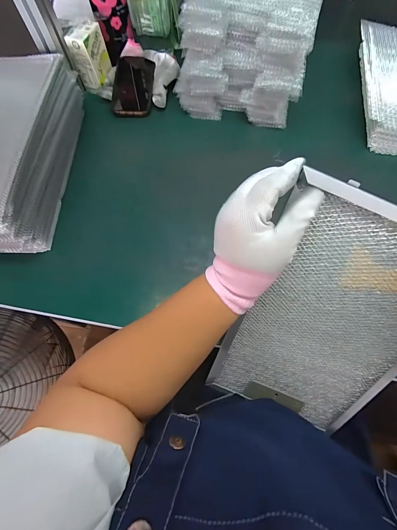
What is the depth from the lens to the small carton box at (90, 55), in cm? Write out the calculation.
Opposite edges: (78, 25), (99, 88)
True size across the line of sight ≈ 13.6 cm
Apparent size = √((99 − 78)² + (88 − 25)²) = 66 px
Focal length ≈ 270 px
Depth = focal length × true size ÷ apparent size = 270 × 13.6 ÷ 66 = 55.6 cm
